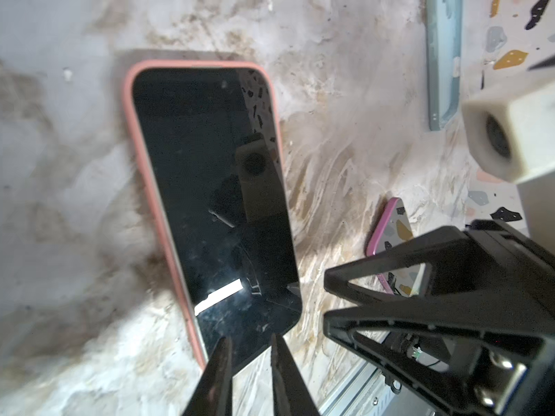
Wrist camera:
Quick one: depth of the spot at (525, 321)? I need it in cm. Reply in plain English. Answer: The range from the camera to the spot at (525, 321) is 9.1 centimeters.
delta depth the spot at (306, 339) vs the spot at (29, 182)? I need it in cm. Reply in plain English. Answer: From the viewpoint, the spot at (306, 339) is farther than the spot at (29, 182) by approximately 12.2 centimeters.
If I drew a straight line from the spot at (31, 113) to the spot at (262, 227), how long would it be? I need it in cm. Reply in plain English. Answer: Measured in 3D, the distance from the spot at (31, 113) to the spot at (262, 227) is 10.6 centimeters.
